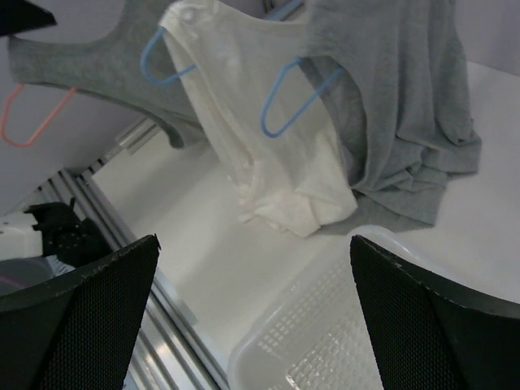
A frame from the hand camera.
1. Figure out the distance from the fingertips to the grey garment at <385, 38>. (in centimeters) Just the number.
27.0
2. how much left or right till im lined up with the white basket at <309, 344>
(in centimeters) Just the number. Use signs: + is right.
7.4
3. The white fabric at <289, 179> sits on which side of the fingers, left or right?
right
4. I'd like the distance from the camera to the white fabric at <289, 179>. (in centimeters) Just the number.
48.2
